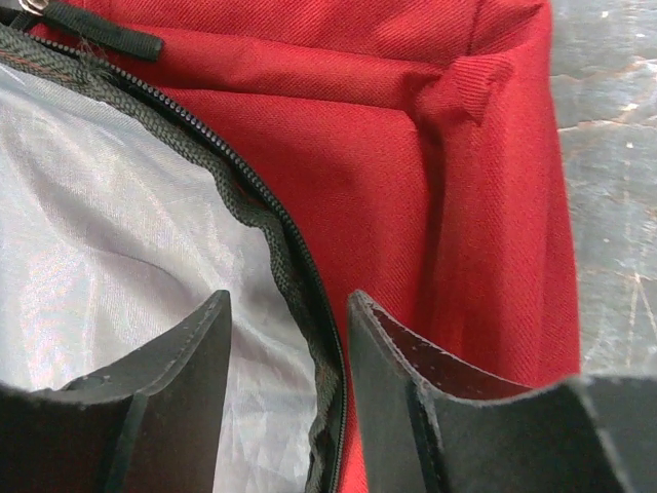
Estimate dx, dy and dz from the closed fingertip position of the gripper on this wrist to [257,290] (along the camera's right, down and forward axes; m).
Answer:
(-0.013, -0.001, 0.013)

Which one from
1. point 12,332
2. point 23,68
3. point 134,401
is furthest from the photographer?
point 12,332

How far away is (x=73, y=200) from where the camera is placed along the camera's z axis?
16.0cm

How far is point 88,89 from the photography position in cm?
14.6

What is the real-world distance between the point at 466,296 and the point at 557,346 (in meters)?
0.04

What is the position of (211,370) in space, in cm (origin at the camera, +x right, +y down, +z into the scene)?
(-3.0, 3.2, 11.1)

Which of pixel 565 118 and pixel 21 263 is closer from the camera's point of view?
pixel 21 263

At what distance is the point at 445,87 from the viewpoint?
0.560 ft

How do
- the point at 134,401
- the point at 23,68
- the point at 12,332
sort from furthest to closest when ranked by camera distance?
the point at 12,332 > the point at 23,68 > the point at 134,401

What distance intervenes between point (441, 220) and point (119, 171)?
0.407 ft

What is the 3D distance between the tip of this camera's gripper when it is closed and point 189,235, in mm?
46

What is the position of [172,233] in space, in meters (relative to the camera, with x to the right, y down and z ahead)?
(-0.059, -0.005, 0.163)

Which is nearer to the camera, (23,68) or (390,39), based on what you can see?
(23,68)

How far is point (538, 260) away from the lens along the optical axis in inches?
6.10

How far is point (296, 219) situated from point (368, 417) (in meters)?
0.09

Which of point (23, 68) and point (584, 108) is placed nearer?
point (23, 68)

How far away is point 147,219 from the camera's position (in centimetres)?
16.2

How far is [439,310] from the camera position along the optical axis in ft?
0.57

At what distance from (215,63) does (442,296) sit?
130 mm

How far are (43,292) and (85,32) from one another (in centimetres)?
10.6

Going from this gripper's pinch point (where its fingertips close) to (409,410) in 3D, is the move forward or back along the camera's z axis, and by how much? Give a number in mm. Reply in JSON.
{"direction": "back", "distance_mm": 76}

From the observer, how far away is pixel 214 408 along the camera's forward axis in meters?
0.11

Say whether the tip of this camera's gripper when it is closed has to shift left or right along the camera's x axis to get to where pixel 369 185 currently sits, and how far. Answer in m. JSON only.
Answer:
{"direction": "right", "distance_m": 0.029}

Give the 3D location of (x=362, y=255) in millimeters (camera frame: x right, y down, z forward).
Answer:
(13, 3, 173)

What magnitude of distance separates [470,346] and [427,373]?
8.5 centimetres

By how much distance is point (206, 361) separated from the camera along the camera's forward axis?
0.338ft

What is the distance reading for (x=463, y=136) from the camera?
169 mm
